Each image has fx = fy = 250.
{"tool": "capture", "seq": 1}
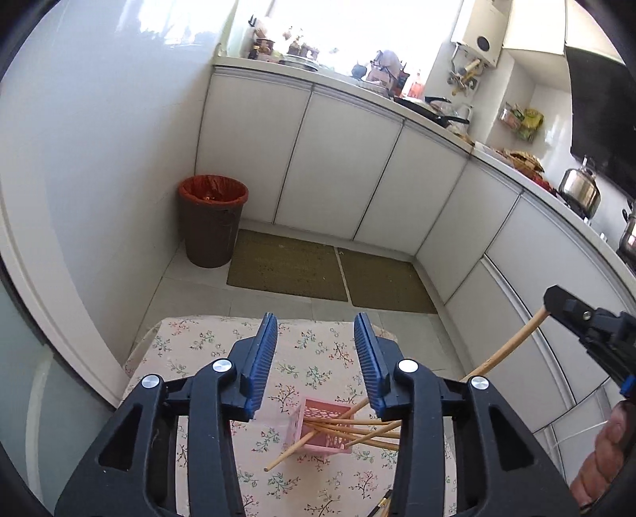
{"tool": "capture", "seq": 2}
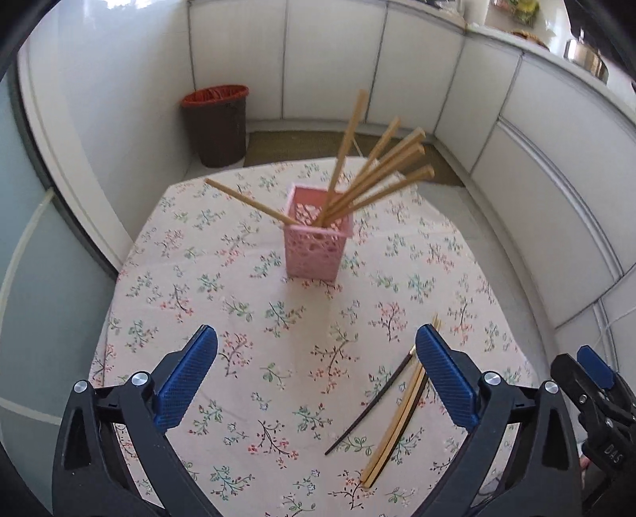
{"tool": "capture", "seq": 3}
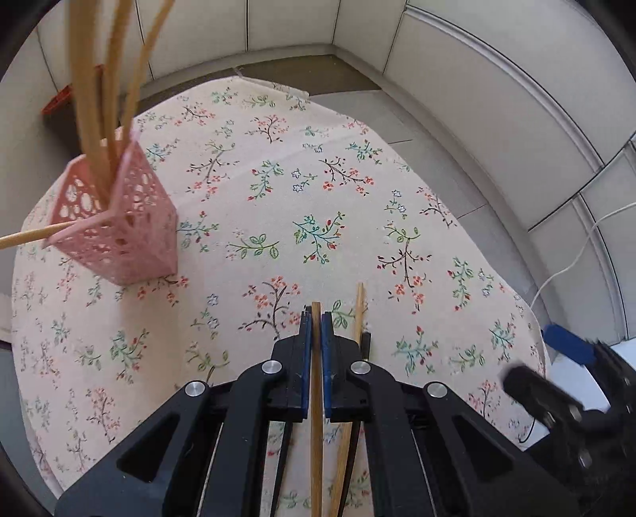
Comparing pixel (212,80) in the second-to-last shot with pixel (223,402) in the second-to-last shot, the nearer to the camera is pixel (223,402) in the second-to-last shot.
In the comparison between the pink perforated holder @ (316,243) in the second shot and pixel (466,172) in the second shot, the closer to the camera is the pink perforated holder @ (316,243) in the second shot.
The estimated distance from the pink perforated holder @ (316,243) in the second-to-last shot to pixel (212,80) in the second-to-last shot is 102.5 cm.
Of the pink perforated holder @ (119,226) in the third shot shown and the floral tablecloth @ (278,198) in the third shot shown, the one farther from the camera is the floral tablecloth.
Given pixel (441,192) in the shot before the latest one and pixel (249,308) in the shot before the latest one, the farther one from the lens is pixel (441,192) in the shot before the latest one.
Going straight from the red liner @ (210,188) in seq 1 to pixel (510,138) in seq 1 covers 177.1 cm.
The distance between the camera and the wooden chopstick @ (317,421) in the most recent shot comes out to 11.4 cm.
